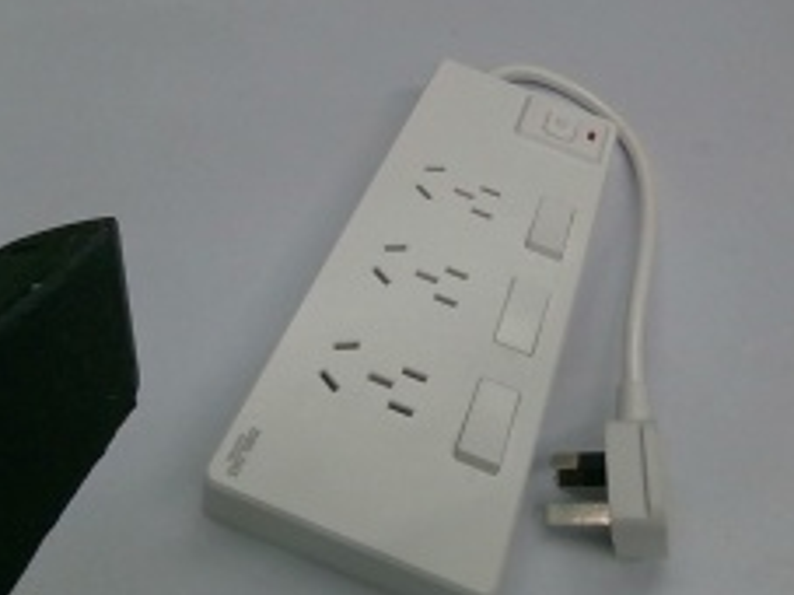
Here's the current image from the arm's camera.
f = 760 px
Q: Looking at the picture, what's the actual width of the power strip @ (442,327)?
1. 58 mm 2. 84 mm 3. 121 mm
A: 2
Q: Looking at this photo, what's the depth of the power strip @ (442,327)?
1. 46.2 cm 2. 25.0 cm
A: 2
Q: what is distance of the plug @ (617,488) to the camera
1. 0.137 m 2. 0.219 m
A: 2
